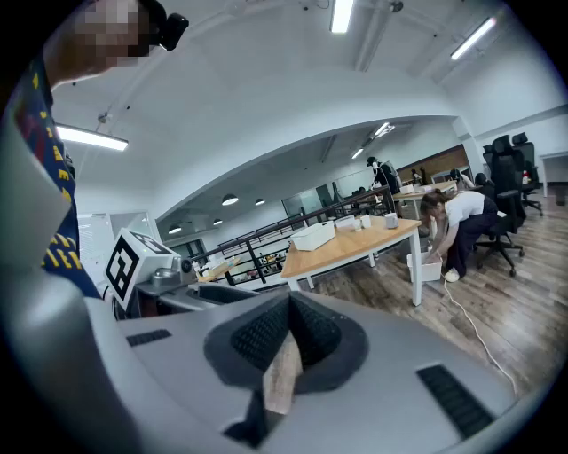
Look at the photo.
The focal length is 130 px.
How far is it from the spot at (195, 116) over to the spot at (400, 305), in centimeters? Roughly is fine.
424 centimeters

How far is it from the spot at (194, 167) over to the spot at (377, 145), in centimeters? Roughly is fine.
699 centimeters

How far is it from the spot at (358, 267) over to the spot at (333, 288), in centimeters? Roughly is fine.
57 centimeters

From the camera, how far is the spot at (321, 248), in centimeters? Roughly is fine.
102 centimeters

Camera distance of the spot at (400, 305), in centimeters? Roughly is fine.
89 centimeters

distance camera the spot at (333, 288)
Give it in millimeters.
1608 millimeters

